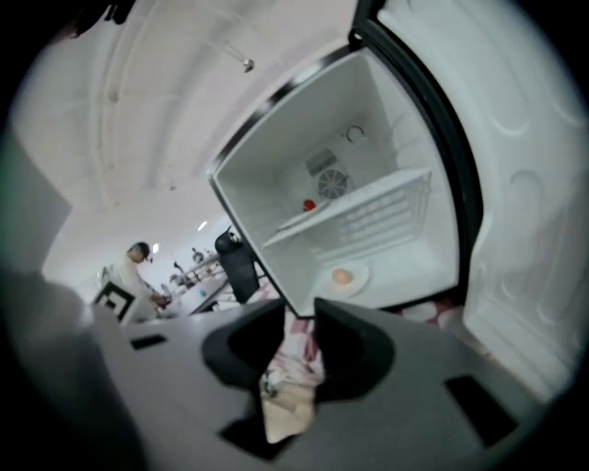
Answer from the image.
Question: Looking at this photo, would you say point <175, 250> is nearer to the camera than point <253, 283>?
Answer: No

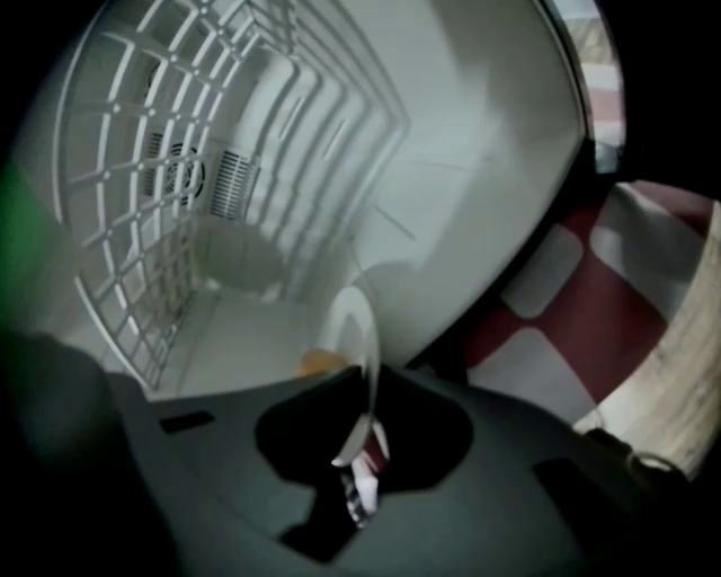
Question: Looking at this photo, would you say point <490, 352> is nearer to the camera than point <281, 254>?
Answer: Yes

